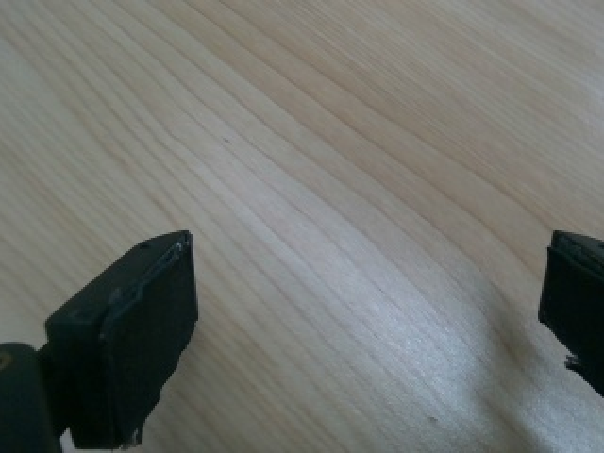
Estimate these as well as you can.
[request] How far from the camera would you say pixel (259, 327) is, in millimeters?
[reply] around 115 mm
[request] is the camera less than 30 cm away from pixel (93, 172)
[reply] yes
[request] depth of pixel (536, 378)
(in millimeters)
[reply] around 101 mm
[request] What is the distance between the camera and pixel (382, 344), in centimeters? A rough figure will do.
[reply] around 11 cm
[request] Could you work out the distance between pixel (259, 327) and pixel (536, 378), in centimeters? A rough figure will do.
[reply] around 7 cm
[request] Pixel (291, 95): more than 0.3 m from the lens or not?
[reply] no
